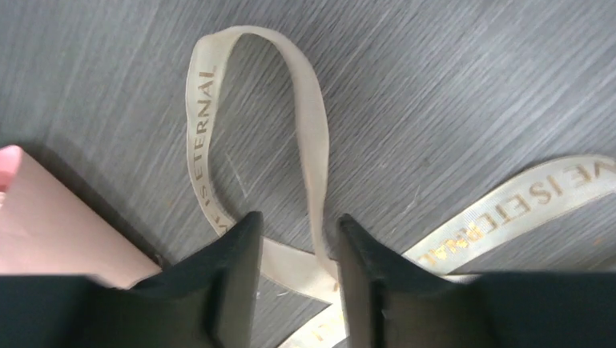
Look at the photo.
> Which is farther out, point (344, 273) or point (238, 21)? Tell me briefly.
It would be point (238, 21).
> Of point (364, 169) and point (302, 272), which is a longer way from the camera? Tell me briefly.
Point (302, 272) is more distant.
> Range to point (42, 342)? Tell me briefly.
Approximately 3.0 centimetres.
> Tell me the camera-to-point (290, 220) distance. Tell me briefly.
Its depth is about 19.9 centimetres.
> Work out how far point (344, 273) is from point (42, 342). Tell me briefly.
Best guess: 9.7 centimetres.
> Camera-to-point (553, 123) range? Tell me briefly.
The depth is 15.2 centimetres.
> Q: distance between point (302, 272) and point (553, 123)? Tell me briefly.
It's about 14.8 centimetres.
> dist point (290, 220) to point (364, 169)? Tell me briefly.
Roughly 5.3 centimetres.
